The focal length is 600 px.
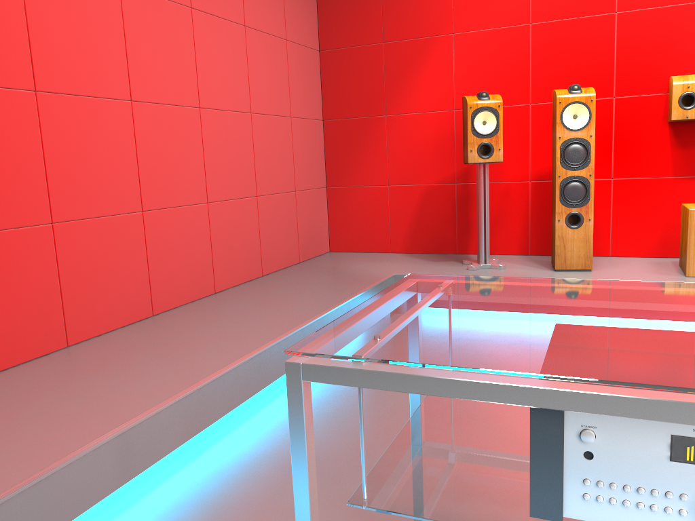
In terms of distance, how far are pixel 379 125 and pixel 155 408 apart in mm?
3061

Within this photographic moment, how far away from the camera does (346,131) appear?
446cm

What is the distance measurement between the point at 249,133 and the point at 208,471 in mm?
2238

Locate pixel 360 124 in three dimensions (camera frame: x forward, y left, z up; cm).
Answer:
(441, -9, 100)

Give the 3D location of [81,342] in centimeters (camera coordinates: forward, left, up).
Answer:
(249, 110, -34)

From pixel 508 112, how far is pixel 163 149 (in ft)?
7.45

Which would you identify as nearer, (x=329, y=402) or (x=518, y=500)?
(x=518, y=500)

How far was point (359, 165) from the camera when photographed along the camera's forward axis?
4.46 metres

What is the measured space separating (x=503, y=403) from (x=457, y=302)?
34cm

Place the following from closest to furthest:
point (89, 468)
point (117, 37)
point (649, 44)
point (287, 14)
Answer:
point (89, 468) → point (117, 37) → point (649, 44) → point (287, 14)

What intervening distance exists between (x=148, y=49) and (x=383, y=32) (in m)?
1.95

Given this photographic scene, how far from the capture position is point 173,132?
2.98 metres

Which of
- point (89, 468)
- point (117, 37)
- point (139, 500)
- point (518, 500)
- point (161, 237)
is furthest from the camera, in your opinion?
point (161, 237)

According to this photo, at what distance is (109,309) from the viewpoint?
2.62m

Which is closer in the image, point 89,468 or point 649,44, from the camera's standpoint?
point 89,468

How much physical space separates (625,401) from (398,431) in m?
1.53

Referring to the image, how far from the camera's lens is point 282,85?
395cm

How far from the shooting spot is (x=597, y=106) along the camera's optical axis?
3.77 metres

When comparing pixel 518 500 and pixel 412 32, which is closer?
pixel 518 500

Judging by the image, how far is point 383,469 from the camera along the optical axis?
0.89 meters

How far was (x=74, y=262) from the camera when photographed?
2447mm

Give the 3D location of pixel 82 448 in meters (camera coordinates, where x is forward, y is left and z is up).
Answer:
(1.52, 0.67, -0.47)

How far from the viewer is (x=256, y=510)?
1.65 metres
